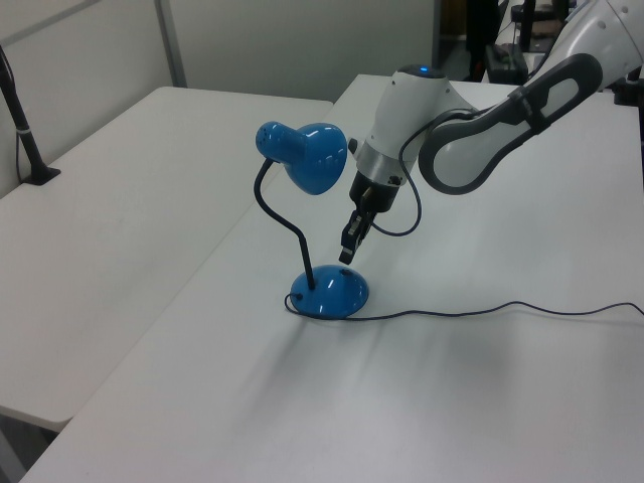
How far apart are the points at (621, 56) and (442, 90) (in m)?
0.234
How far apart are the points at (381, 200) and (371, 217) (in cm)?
6.6
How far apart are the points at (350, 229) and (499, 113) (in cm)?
30.4
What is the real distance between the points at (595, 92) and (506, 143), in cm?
12.9
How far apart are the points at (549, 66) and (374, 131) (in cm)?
26.4
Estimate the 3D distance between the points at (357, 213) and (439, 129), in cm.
20.8
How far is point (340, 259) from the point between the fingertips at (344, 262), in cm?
1.8
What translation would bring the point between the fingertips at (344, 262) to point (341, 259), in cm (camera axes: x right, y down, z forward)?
-0.6, -0.6, -1.6
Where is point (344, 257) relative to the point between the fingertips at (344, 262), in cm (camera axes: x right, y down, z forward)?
-0.1, -0.9, -2.0
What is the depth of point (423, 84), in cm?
87.3
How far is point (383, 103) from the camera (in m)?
0.911
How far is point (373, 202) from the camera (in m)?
0.978
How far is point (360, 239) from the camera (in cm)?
103.6
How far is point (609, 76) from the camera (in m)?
0.797
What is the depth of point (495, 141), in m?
0.814
